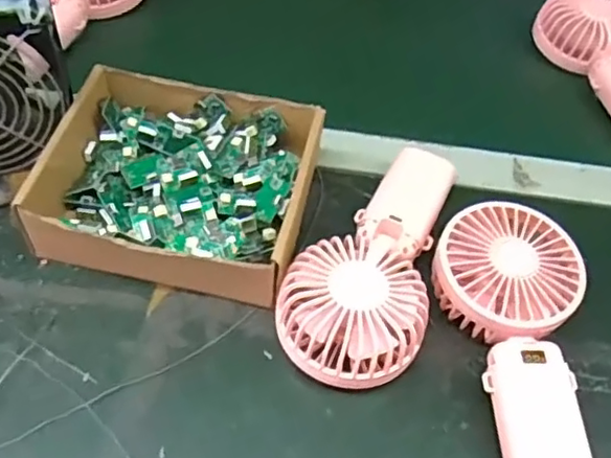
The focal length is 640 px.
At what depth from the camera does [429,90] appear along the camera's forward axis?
0.794 m

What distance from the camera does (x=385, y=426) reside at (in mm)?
364

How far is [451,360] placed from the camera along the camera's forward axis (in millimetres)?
395

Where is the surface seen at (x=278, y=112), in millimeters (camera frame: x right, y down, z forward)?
(-19, -82, 449)

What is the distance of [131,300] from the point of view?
1.312ft

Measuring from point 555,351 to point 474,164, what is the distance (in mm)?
172

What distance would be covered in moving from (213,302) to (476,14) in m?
0.497

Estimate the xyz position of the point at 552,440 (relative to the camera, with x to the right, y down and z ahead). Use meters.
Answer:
(0.133, 0.114, 0.343)

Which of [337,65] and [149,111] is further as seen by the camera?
[337,65]

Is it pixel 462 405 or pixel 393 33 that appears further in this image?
pixel 393 33

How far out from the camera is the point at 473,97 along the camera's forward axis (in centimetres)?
74.7

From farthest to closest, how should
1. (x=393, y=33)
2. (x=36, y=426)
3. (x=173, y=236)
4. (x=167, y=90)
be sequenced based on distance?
(x=393, y=33) > (x=167, y=90) > (x=173, y=236) > (x=36, y=426)

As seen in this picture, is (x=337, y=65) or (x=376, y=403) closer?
(x=376, y=403)

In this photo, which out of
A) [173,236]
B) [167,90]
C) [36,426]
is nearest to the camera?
[36,426]

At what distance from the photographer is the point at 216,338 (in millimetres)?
393

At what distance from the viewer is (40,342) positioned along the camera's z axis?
1.234ft

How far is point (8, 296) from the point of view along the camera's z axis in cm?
39.3

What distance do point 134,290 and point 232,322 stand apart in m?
0.067

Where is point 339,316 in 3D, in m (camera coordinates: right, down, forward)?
(0.019, 0.049, 0.359)

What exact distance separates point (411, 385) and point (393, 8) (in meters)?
0.559

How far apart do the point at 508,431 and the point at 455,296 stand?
8.1 cm

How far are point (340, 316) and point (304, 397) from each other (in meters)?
0.054

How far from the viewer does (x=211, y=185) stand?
1.423 ft
